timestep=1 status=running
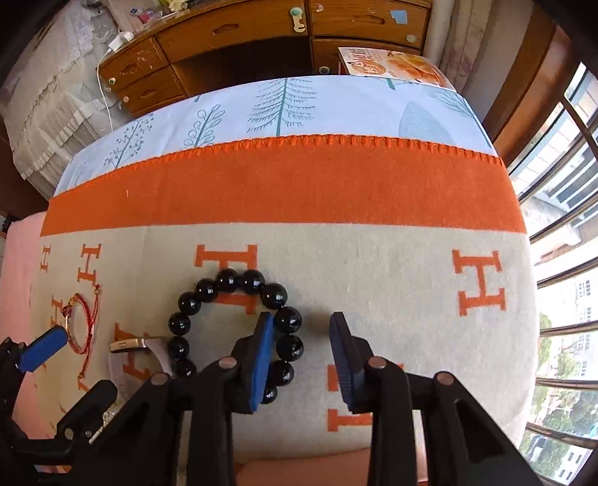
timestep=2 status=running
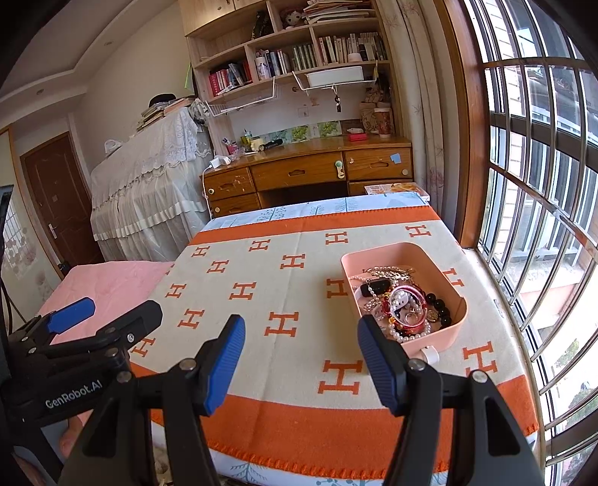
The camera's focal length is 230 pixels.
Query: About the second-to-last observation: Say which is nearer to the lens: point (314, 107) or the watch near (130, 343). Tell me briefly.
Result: The watch near (130, 343) is closer.
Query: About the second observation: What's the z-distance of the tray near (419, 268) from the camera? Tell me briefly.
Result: 12.8 inches or so.
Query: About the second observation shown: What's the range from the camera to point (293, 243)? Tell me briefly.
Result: Close to 19.7 inches.
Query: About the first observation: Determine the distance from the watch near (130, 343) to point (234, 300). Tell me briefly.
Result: 3.7 inches
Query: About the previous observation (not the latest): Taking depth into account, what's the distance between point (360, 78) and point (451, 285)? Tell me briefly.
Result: Straight line: 9.0 inches.
